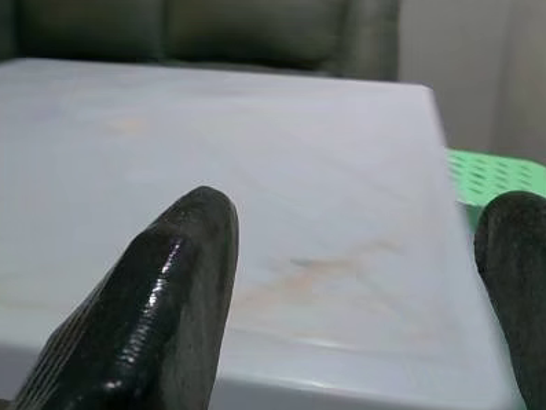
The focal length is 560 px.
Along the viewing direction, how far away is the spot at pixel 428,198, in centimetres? 45 centimetres
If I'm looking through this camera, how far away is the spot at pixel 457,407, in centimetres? 24 centimetres
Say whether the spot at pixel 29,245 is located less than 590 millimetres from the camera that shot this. yes
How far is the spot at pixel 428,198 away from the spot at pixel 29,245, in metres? 0.30 metres
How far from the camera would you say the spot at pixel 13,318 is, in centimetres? 30 centimetres
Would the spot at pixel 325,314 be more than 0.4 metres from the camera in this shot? no
